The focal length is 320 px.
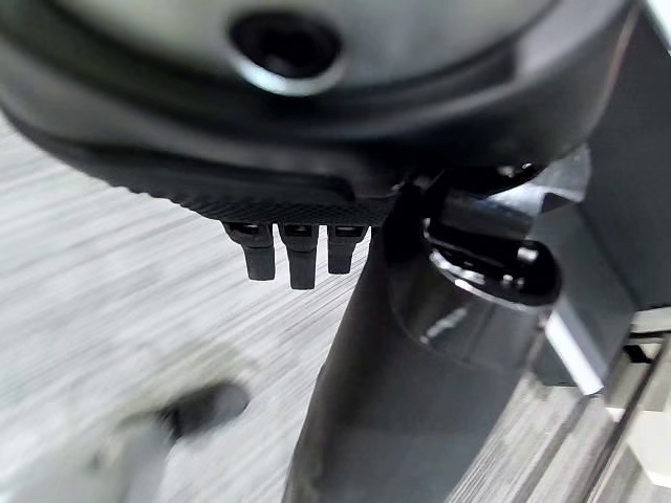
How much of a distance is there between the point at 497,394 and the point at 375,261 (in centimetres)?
3.5

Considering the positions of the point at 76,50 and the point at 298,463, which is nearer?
the point at 76,50

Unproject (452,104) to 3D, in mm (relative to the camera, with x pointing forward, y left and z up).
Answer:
(47, -15, 24)

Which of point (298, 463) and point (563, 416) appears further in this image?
point (563, 416)

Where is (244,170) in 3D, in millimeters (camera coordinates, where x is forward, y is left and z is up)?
(60, 20, 18)

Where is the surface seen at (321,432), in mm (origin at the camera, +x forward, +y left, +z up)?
(79, 7, -42)

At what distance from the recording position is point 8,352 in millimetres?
471

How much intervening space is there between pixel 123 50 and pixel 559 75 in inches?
2.37

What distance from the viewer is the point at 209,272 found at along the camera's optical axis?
1.977 feet

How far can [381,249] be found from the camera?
0.067 meters

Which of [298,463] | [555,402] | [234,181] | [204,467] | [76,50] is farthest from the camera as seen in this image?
[555,402]

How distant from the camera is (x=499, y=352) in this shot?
5.6 centimetres

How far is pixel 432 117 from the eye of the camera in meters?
0.049

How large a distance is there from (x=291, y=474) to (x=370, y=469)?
0.036 metres

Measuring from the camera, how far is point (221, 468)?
53.8 cm

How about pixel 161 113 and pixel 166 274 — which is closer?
pixel 161 113

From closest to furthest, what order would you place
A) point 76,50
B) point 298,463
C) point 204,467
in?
point 76,50 < point 298,463 < point 204,467

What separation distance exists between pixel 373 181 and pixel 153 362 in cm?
61.2

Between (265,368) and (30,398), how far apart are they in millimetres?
346

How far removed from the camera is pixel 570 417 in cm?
83.4

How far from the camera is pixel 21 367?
47.3cm

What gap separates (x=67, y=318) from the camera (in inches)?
19.98

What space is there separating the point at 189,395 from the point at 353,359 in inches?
22.81
